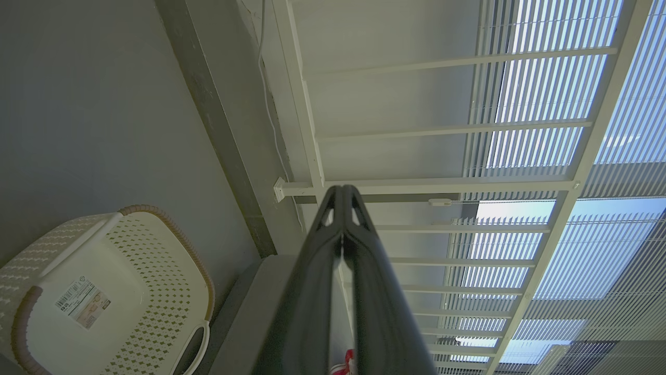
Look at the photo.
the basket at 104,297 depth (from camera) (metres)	0.421
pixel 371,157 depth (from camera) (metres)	1.107
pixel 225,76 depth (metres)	0.669
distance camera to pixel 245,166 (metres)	0.758
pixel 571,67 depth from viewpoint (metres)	0.690
